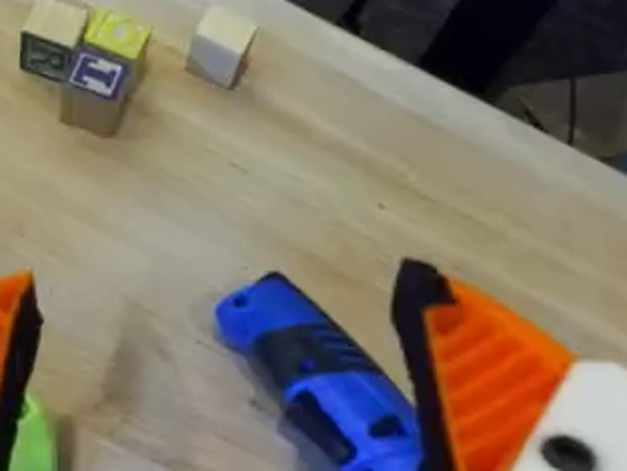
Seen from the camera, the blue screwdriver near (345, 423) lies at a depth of 315 millimeters.
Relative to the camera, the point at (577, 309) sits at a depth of 444 millimeters.
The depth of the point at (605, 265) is 470 millimeters.
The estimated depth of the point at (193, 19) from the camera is 478 millimeters.
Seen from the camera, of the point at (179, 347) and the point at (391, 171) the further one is the point at (391, 171).
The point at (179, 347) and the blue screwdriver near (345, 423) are 89 millimeters apart.
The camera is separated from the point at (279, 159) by 435 millimeters.
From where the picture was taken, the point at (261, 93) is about 460 millimeters away.
